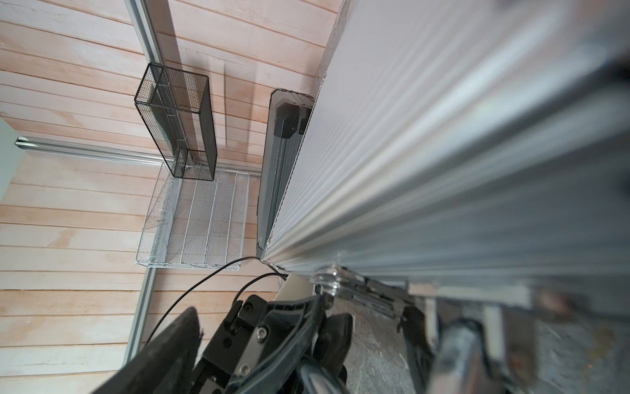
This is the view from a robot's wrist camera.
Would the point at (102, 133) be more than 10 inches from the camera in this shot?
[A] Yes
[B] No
A

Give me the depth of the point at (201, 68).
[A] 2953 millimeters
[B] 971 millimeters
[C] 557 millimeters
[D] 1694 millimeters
C

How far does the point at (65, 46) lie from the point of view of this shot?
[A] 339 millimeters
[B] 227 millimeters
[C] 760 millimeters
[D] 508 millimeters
D

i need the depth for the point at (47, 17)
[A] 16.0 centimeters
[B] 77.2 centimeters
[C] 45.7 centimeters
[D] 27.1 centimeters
C

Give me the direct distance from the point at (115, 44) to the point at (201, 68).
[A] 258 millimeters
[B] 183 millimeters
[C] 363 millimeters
B

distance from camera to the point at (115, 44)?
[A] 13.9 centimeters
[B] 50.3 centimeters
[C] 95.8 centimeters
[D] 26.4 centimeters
B

